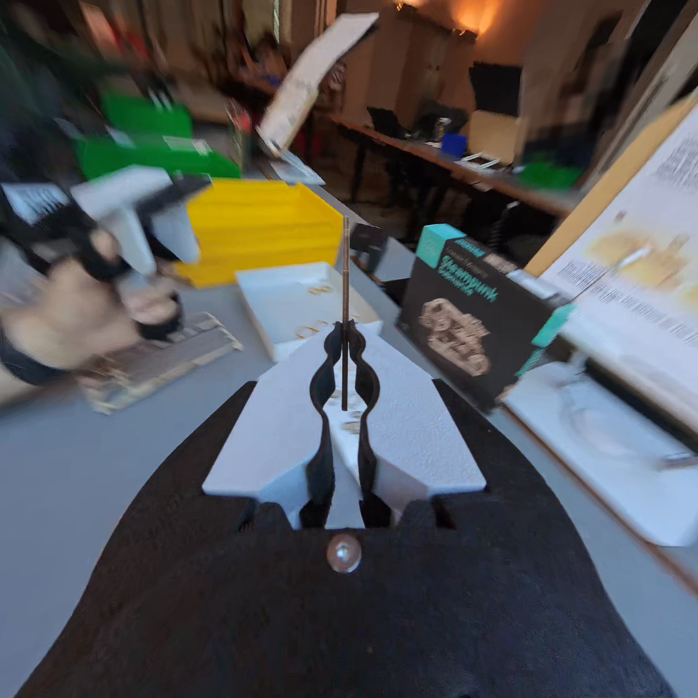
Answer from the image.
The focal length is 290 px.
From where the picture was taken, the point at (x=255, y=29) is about 4306 millimetres away.
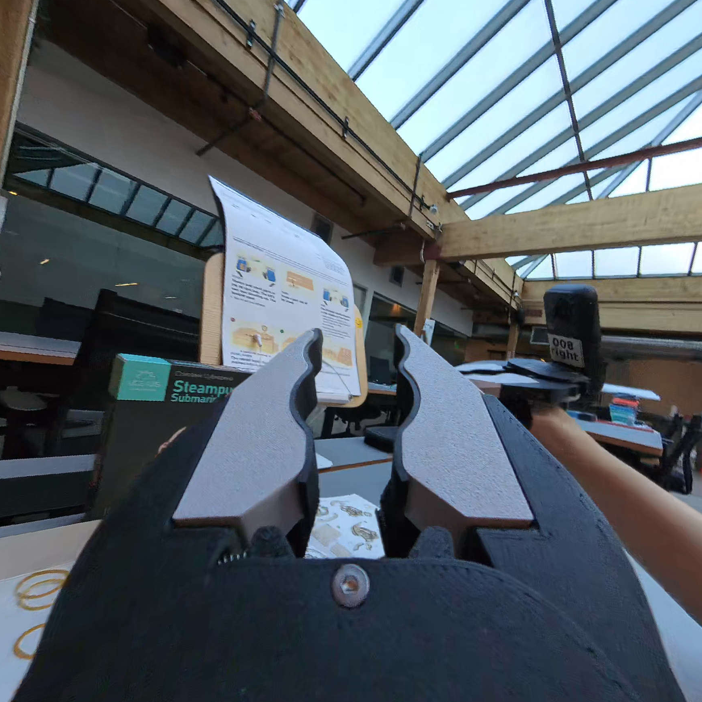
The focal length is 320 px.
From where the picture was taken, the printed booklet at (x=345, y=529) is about 382 millimetres away.
